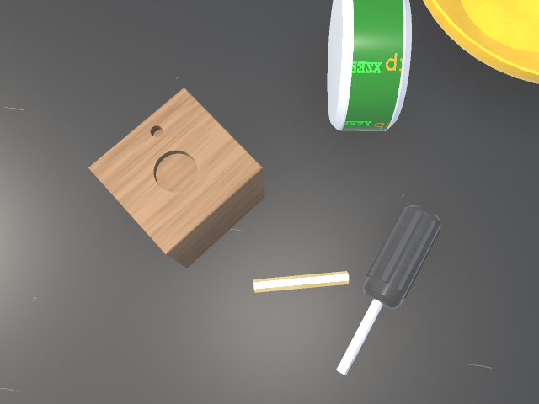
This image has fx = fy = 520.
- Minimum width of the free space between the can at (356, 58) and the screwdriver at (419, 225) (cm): 4.7
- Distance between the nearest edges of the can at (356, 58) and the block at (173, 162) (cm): 5.3
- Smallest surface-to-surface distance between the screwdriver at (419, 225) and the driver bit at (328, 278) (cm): 0.9
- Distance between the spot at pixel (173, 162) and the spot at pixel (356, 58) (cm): 10.7
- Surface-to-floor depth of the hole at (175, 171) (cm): 0.5
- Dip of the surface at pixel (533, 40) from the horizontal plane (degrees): 0
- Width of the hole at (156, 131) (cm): 0.6
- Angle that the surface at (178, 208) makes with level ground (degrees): 0
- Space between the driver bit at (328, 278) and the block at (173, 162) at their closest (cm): 3.3
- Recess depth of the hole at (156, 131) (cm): 0.7
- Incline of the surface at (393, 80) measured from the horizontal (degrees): 43
